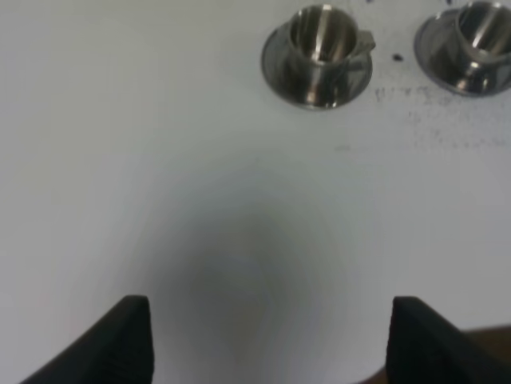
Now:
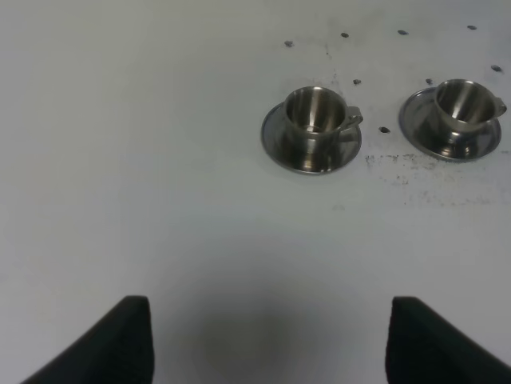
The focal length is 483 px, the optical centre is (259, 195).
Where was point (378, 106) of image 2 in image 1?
[392, 28]
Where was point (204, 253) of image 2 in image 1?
[199, 195]
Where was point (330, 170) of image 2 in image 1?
[336, 104]
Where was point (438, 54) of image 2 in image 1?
out of view
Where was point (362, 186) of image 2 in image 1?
[369, 123]
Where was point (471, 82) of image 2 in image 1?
[498, 6]
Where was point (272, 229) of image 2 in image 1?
[272, 170]
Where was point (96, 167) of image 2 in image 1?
[76, 95]
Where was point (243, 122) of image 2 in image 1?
[240, 45]
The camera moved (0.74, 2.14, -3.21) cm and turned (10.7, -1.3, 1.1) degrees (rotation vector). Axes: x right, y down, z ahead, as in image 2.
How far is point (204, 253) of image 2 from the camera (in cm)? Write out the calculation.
Match in image 1: (199, 195)
Lens distortion: small
With the camera's turn undone = (199, 195) rotated by (-10.7, 1.3, -1.1) degrees = (210, 287)
Parallax in y = 287 - 253 = 34 px
Pixels from centre = 287 - 195 = 92 px
Depth = (focal length · move down - pixels from centre · move ahead) / parallax = (483 · 2.14 - 92 · (-3.21)) / 34 = (1033.62 - (-295.32)) / 34 = 1328.94 / 34 = 39.1 cm
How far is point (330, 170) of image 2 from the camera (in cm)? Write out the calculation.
Match in image 1: (336, 104)
Lens distortion: small
With the camera's turn undone = (336, 104) rotated by (-10.7, 1.3, -1.1) degrees = (345, 194)
Parallax in y = 194 - 170 = 24 px
Pixels from centre = 194 - 195 = -1 px
Depth = (focal length · move down - pixels from centre · move ahead) / parallax = (483 · 2.14 - (-1) · (-3.21)) / 24 = (1033.62 - 3.21) / 24 = 1030.41 / 24 = 42.9 cm
